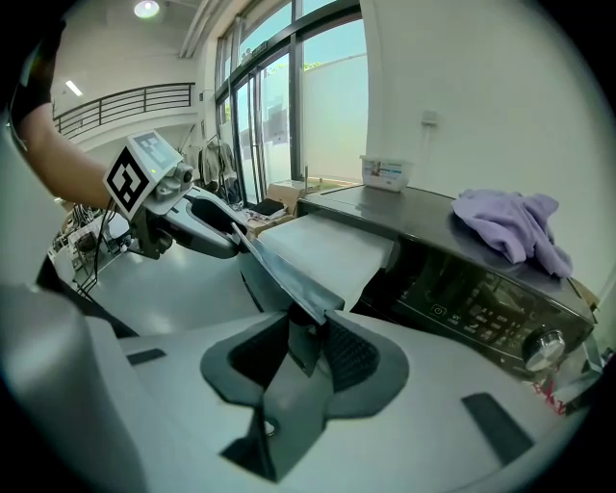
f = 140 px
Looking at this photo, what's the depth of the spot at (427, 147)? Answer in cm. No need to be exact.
58
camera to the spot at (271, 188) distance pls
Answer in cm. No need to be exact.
140
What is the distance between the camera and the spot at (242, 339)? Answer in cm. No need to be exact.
6
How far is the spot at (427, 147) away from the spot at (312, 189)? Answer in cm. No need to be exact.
88
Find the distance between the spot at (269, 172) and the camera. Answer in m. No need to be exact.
2.07
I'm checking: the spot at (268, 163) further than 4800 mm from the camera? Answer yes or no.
No.
